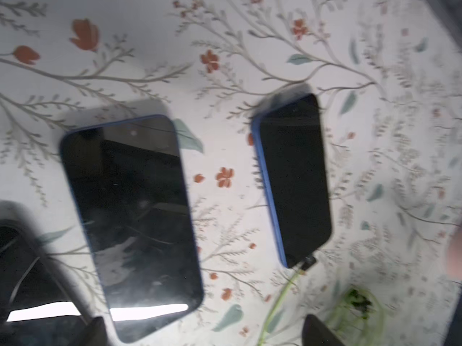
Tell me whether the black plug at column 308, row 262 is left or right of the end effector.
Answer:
right
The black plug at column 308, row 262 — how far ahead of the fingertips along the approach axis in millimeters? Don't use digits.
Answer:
one hundred thirty-four millimetres
